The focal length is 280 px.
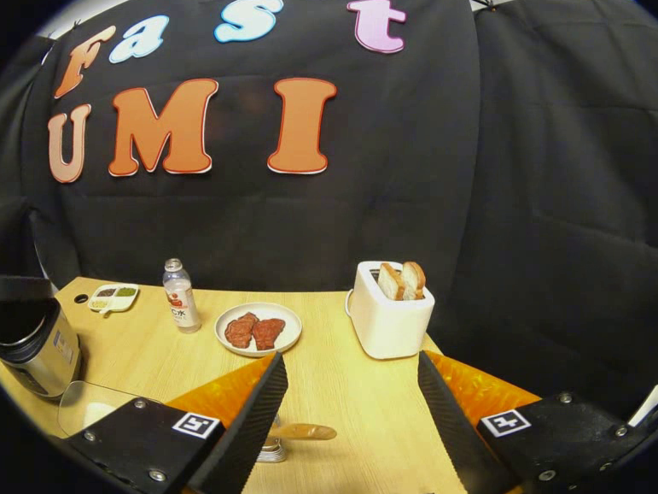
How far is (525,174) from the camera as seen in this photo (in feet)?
2.013

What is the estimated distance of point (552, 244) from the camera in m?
0.534

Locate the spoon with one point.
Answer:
[301, 433]

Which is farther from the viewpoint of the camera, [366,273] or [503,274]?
[503,274]

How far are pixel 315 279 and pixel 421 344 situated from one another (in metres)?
0.425

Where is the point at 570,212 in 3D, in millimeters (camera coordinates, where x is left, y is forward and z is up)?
(-597, 482, 90)

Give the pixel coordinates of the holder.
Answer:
[271,449]

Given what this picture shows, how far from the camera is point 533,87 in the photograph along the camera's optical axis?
523 mm

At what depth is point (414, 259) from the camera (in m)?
0.875

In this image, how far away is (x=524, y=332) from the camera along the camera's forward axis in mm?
590

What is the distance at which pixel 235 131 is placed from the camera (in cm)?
65.7

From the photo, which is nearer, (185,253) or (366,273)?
(366,273)

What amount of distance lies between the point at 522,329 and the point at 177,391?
2.769 feet

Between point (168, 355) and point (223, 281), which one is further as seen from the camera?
point (223, 281)

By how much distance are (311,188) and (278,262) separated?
0.268m

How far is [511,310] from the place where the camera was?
645 mm

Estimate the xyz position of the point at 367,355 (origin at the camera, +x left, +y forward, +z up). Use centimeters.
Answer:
(-7.6, 53.2, -25.7)

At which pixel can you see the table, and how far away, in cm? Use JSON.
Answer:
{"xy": [348, 401], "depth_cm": 40.3}

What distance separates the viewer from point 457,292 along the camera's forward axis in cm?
87.7

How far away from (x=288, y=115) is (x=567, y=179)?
0.774 metres
